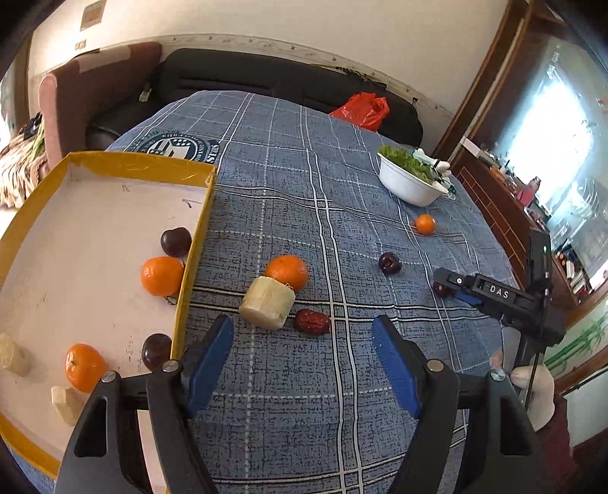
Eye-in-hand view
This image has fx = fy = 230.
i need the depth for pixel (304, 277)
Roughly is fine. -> approximately 0.20 m
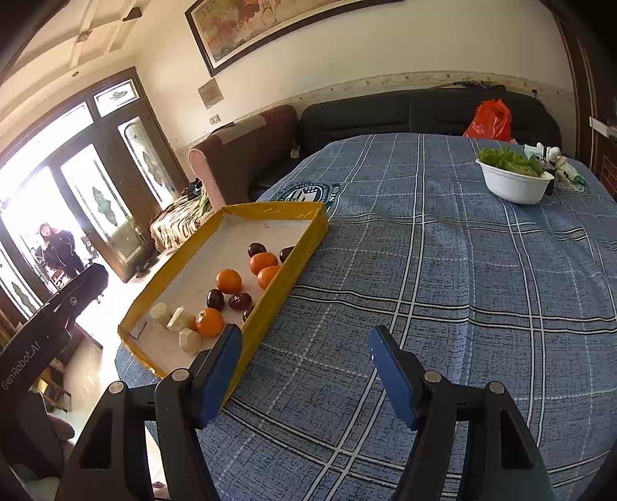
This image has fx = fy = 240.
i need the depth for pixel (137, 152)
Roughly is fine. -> approximately 2.27 m
